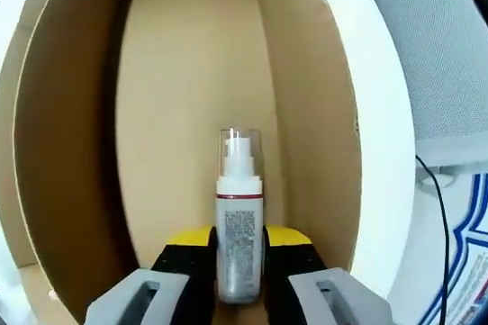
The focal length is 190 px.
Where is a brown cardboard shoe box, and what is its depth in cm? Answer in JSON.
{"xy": [159, 41], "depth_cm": 13.7}
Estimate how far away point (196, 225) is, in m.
0.139
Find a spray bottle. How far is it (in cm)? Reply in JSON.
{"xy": [239, 184], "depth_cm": 10.7}
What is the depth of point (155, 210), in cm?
13.4
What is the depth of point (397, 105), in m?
0.177
